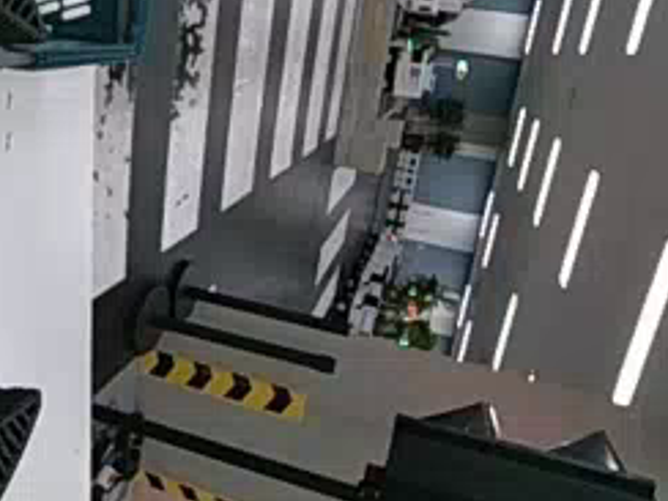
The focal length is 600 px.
the surface at 327,340 distance from viewpoint	323 centimeters
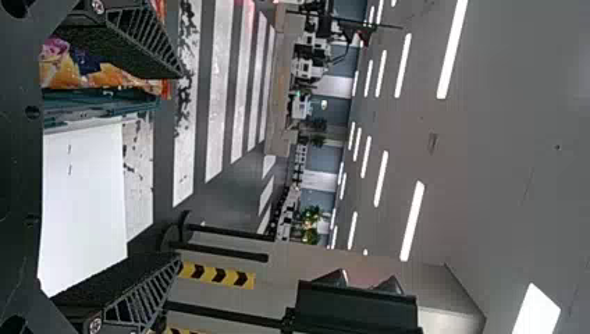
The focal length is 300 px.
the surface at 439,265 distance from viewpoint	331 centimeters
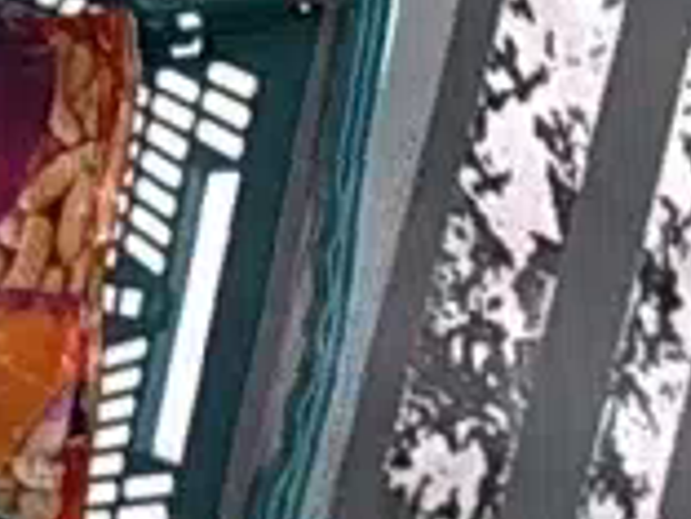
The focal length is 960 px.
the surface at 617,357 distance from viewpoint	232 centimeters
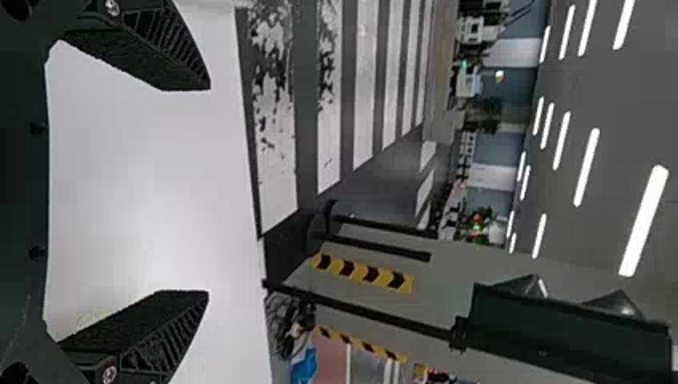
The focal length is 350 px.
the surface at 579,85 distance from viewpoint	663 centimeters
